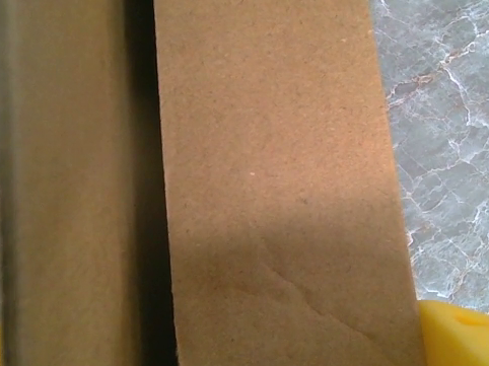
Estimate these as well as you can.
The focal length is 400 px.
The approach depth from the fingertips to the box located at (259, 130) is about 0.9 centimetres.
